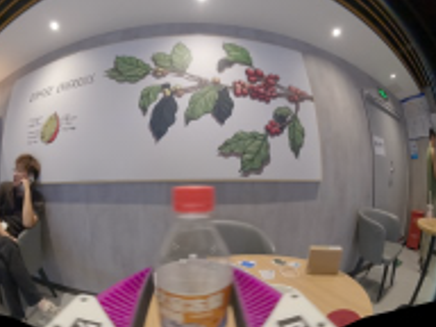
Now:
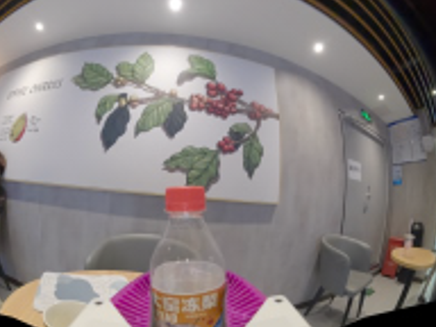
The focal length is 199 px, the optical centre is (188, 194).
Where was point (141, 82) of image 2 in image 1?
[182, 72]
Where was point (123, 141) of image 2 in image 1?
[174, 131]
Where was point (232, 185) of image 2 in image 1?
[282, 165]
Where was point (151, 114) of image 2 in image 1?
[198, 102]
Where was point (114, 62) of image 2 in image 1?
[148, 53]
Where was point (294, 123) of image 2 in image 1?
[326, 104]
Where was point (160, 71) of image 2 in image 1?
[198, 60]
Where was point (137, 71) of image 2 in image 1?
[175, 61]
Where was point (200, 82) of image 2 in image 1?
[240, 69]
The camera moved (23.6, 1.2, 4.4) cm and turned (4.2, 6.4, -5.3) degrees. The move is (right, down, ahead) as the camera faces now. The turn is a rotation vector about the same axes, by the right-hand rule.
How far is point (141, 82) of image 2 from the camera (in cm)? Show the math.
Match in image 1: (182, 72)
Lens distortion: too large to triangulate
Estimated depth ≈ 127.3 cm
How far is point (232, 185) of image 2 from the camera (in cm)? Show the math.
Match in image 1: (282, 165)
Lens distortion: too large to triangulate
Estimated depth ≈ 135.4 cm
